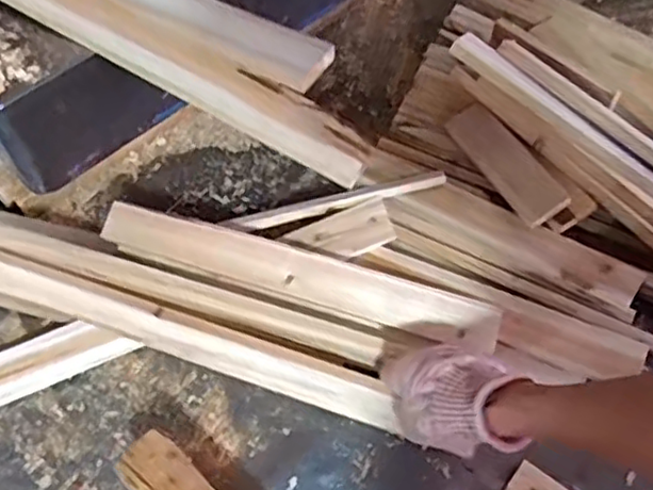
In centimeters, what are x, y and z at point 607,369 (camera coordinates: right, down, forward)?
(26.7, 11.8, 66.4)

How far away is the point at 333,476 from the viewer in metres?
0.66

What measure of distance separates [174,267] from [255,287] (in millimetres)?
85

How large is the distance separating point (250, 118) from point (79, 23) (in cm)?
18.4

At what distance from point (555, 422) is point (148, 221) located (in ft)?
1.45

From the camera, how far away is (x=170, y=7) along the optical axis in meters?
0.62

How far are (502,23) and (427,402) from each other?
19.75 inches

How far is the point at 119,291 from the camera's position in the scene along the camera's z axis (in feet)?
2.25

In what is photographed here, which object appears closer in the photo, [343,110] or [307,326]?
[307,326]

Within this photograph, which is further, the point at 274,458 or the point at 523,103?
the point at 523,103

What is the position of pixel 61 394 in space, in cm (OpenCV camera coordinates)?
(-27.3, 15.4, 71.7)

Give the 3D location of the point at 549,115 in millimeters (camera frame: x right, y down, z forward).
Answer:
(236, -137, 741)

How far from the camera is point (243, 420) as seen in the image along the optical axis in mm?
693

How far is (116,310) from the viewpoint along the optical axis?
26.92 inches

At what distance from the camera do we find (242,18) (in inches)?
24.01

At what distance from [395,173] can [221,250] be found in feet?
0.72

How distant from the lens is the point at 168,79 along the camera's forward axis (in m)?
0.59

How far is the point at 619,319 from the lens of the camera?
2.229 feet

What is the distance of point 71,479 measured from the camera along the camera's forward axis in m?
0.67

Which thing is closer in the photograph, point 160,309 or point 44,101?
point 44,101

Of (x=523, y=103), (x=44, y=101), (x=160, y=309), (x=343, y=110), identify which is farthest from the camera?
(x=343, y=110)

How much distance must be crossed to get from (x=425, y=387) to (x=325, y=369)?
11.5 centimetres

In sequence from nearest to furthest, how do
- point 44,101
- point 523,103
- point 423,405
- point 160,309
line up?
point 423,405, point 44,101, point 160,309, point 523,103
